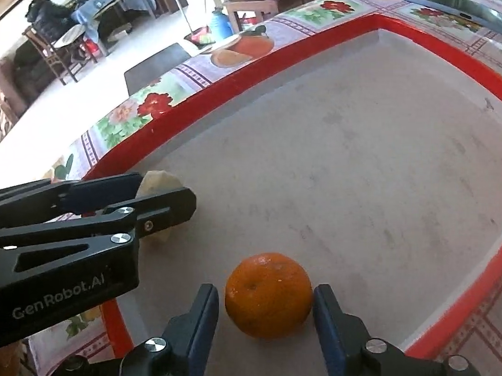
Operator: Set the gripper width for the small orange at (268, 290): how wide is it? Use a full sentence.
Robot: The width across the small orange at (268, 290) works out to 34 millimeters.
Operator: Which has the lower depth value, the tray or the small orange at (268, 290)? Use a full sentence.
Robot: Weighing the tray against the small orange at (268, 290) for camera distance, the nearer is the small orange.
